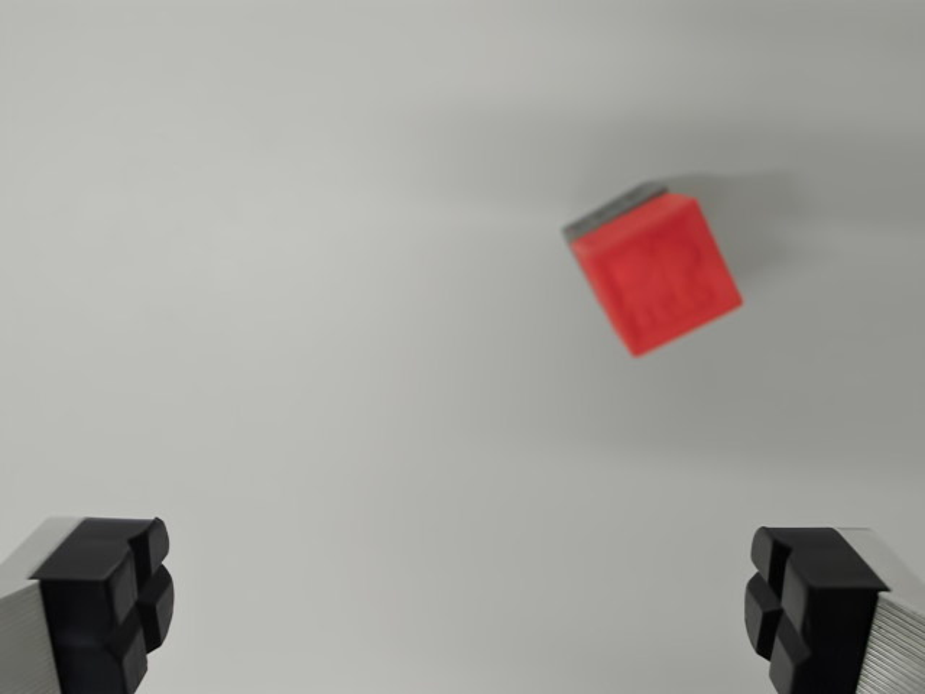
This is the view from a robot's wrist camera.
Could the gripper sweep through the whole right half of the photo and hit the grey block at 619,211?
yes
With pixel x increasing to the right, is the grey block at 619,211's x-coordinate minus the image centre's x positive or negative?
positive
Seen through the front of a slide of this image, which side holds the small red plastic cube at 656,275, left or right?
right
